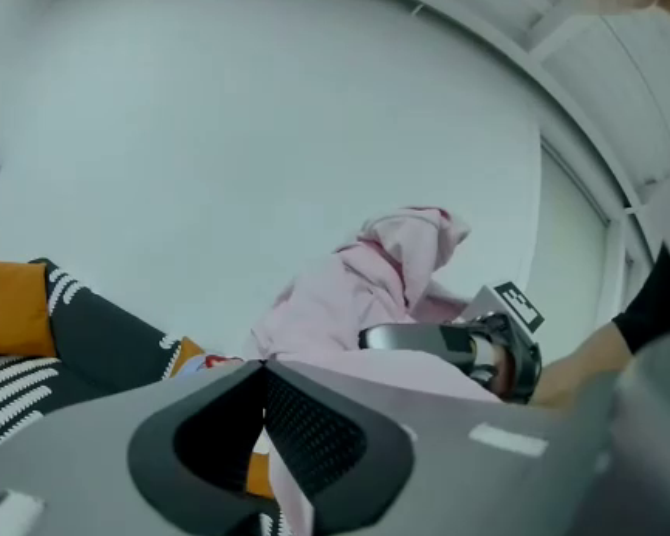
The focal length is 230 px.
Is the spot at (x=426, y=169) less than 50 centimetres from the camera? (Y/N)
N
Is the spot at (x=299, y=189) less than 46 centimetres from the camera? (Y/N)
N
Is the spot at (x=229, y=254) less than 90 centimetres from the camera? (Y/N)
Y
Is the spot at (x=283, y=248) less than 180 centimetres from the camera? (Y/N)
Y
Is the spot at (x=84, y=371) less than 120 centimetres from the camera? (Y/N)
Y
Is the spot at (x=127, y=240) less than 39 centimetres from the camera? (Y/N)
N
